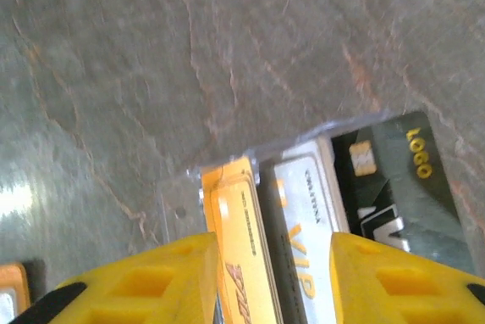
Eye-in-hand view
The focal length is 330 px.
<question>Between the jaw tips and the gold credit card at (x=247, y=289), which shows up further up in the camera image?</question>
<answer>In the camera image, the jaw tips appear further up.</answer>
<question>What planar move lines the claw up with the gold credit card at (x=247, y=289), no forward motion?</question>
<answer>Correction is 0.5 inches to the left and 2.0 inches down.</answer>
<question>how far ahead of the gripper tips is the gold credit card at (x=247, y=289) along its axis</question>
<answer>About 1.0 inches along the axis.</answer>
